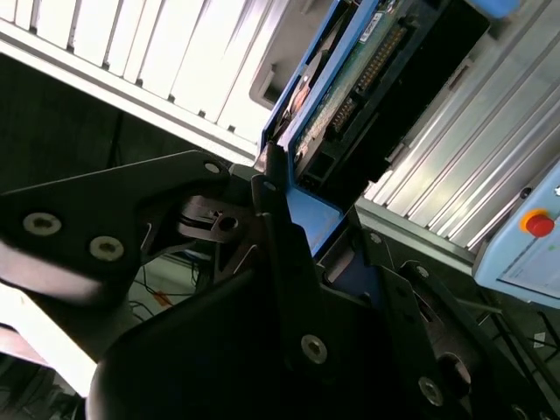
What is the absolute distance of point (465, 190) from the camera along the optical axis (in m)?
0.479

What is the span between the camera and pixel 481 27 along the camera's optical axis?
10.8 centimetres

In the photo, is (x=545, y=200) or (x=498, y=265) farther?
(x=498, y=265)

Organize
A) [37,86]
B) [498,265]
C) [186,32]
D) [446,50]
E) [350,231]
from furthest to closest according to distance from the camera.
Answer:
1. [37,86]
2. [498,265]
3. [186,32]
4. [350,231]
5. [446,50]

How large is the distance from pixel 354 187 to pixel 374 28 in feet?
0.189

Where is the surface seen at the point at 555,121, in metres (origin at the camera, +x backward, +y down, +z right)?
(-0.429, -0.109, 0.346)

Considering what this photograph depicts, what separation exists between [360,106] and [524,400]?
0.320ft

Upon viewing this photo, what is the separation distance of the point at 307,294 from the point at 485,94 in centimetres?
43.9

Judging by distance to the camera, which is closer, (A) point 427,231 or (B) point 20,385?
(A) point 427,231

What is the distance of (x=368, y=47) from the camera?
0.120m

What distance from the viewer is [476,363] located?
95 mm

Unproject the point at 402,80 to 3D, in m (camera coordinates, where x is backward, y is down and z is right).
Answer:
(-0.117, -0.043, 0.042)

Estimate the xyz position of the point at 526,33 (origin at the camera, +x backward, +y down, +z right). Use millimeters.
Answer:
(-377, -192, 272)

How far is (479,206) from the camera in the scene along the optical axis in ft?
1.618

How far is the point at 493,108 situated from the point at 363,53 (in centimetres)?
38.3

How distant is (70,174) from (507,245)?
57.26 inches

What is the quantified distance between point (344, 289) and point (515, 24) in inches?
16.36

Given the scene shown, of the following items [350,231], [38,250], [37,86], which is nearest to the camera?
[38,250]

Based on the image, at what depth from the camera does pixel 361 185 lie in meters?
0.135

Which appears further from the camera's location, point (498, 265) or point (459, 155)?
point (498, 265)

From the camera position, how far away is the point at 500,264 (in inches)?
19.45

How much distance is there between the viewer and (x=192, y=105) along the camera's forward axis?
1.373ft

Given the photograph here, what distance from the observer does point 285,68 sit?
38.9 centimetres
